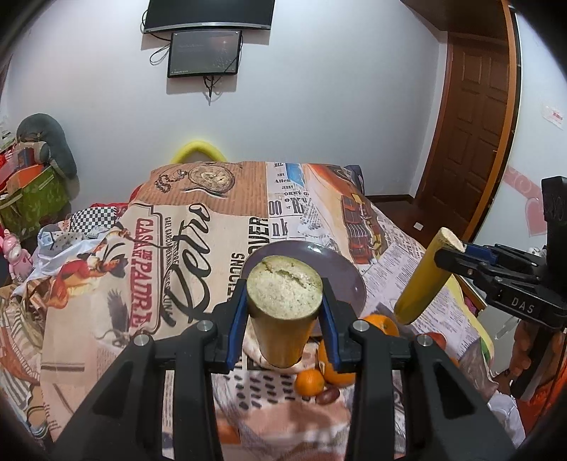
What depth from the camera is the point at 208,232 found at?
1.335ft

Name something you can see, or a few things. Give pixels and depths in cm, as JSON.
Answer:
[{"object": "printed cloth", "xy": [160, 255], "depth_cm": 33.5}, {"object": "purple plate", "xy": [349, 280], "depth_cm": 34.1}]

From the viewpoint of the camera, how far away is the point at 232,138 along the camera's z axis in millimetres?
1235

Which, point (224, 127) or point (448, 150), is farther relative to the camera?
point (448, 150)

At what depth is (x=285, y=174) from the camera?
637mm

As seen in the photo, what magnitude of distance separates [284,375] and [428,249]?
0.676 ft

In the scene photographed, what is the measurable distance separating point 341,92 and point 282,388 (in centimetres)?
159.7

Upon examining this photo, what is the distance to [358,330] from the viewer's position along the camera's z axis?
7.2cm

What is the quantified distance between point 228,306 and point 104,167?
1481mm

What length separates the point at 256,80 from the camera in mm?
1065

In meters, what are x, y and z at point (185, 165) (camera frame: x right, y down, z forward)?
(-0.286, -0.184, 0.571)

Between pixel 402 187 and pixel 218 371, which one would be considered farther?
pixel 402 187

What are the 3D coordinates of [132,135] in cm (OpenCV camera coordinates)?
(-89.4, -55.0, 97.3)

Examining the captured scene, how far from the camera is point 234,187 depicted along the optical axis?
552 mm

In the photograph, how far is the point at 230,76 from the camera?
1.005 m

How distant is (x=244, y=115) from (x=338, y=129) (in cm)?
68.7

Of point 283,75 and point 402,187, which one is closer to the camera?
point 283,75

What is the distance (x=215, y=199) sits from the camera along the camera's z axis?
49.6 centimetres
